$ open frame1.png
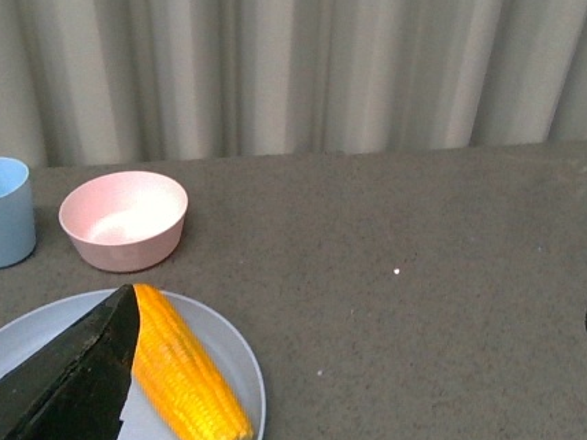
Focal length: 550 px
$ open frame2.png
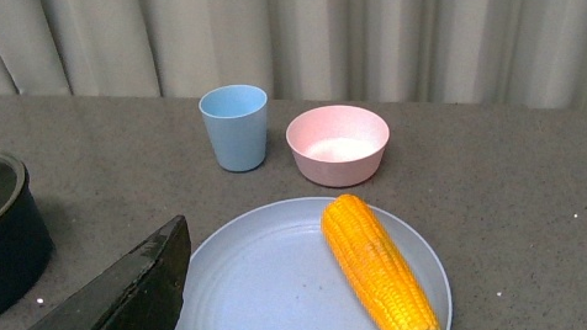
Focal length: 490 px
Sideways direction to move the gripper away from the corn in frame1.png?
right

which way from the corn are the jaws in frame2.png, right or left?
left

